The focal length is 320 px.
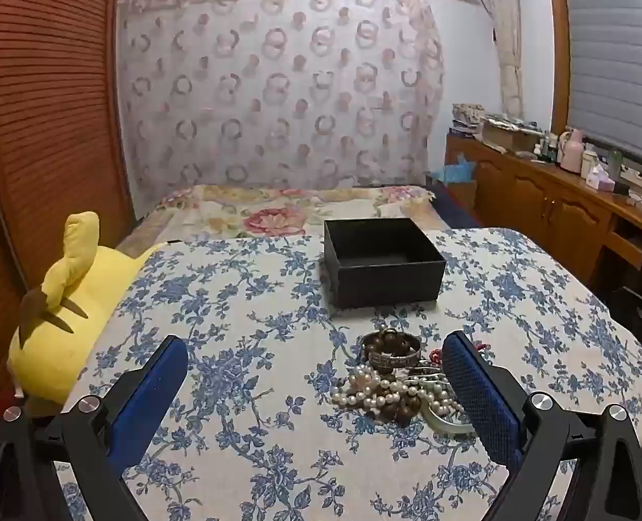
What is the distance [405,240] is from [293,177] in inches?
74.22

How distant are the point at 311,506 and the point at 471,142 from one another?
2.251 metres

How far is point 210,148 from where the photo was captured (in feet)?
6.602

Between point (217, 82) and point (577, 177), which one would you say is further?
point (217, 82)

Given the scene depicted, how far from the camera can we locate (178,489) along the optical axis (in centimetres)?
17.0

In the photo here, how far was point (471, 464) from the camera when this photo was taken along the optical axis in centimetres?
18.9

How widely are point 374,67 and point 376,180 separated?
0.854 m

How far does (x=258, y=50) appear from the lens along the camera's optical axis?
1736mm

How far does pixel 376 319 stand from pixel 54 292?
53.5 centimetres

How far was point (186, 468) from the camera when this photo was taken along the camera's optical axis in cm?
18.7

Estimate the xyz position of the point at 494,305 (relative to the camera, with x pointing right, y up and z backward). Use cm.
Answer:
(22.1, -5.9, -35.8)

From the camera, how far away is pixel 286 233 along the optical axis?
117.4 cm

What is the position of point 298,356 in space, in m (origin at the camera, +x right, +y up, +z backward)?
(-0.022, -0.094, -0.299)

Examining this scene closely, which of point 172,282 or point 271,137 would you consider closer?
point 172,282

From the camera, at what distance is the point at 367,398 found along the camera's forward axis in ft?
0.814

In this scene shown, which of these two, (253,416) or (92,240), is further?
(92,240)

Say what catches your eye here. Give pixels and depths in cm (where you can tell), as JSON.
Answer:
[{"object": "black box", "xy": [382, 259]}, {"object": "floral cloth", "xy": [233, 308], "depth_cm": 36.1}, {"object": "blue-flowered bedspread", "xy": [265, 463], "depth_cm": 20.0}]

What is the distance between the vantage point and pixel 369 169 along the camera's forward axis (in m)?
2.262
